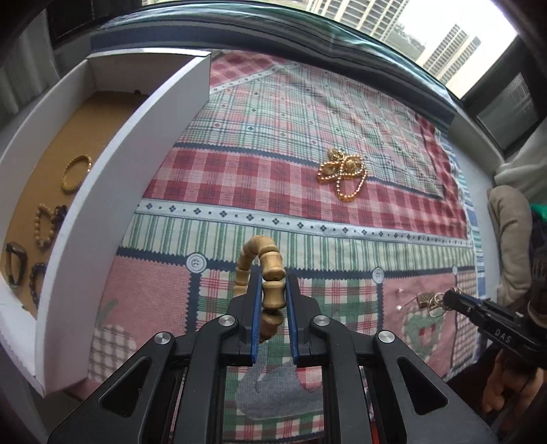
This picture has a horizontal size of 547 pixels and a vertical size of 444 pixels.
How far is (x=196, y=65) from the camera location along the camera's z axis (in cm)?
20.7

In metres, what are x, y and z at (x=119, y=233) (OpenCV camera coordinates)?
(-0.177, 0.009, 0.199)

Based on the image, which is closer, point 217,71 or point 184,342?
point 184,342

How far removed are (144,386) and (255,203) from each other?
0.767ft

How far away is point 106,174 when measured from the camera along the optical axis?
145mm

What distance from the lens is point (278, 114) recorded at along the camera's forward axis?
327mm

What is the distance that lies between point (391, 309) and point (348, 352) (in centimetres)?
25.7

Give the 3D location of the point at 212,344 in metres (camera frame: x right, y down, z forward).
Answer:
(-0.020, 0.040, 0.062)

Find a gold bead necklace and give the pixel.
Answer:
[343, 174]

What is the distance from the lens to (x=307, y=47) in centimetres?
36.8

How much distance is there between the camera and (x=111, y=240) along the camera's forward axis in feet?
0.611

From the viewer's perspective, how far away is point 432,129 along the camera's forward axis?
45.8 cm

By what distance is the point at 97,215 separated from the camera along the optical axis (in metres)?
0.149

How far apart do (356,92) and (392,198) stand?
0.299 meters

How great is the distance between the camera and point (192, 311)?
0.667 feet

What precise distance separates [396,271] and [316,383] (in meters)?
0.197

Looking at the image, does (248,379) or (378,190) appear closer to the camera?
(248,379)

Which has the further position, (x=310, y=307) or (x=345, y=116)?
(x=345, y=116)

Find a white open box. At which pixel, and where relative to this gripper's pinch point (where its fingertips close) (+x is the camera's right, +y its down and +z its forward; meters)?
(112, 191), offset (-0.158, -0.069, 0.035)

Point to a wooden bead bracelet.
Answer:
[270,270]
